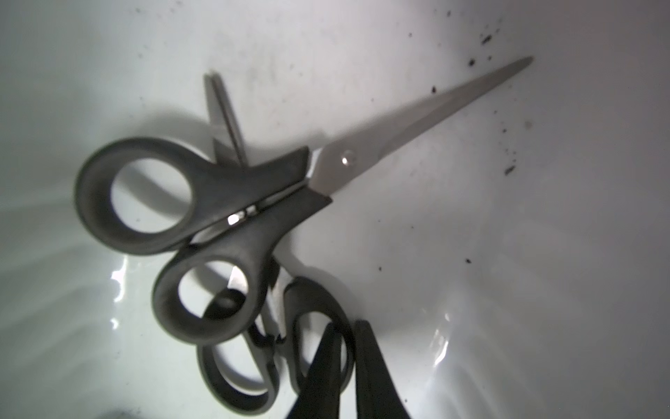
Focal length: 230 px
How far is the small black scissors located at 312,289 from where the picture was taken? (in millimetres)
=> 86
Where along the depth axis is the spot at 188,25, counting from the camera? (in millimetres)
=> 67
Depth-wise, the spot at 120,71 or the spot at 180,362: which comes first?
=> spot at 120,71
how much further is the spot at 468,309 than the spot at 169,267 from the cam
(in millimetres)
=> 23
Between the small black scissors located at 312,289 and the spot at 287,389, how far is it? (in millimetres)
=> 50
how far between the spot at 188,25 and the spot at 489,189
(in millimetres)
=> 107
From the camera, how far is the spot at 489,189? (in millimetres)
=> 84
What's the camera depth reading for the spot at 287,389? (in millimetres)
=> 102
